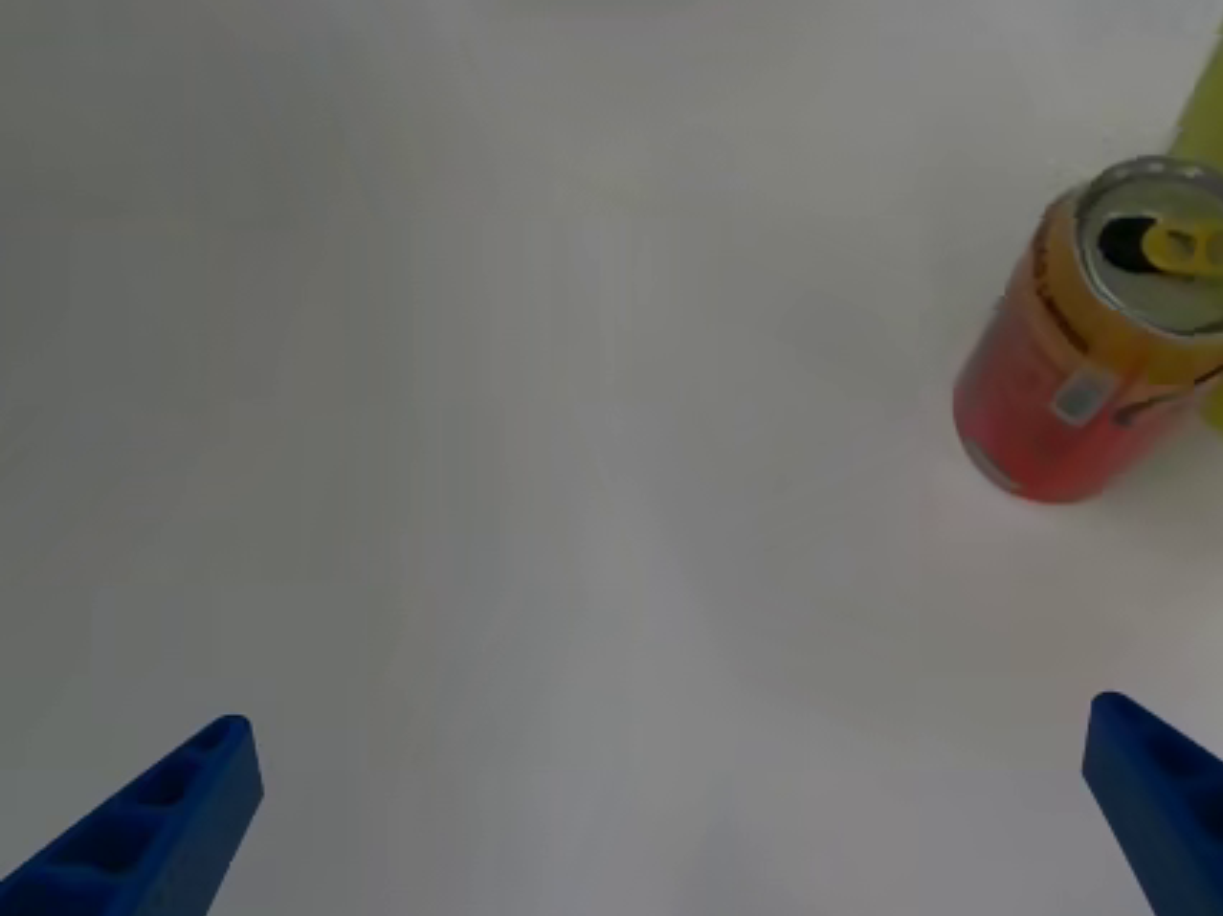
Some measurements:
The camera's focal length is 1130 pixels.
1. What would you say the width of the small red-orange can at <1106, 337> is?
5.8 cm or so.
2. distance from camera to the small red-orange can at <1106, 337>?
The small red-orange can at <1106, 337> sits about 28.4 cm away.
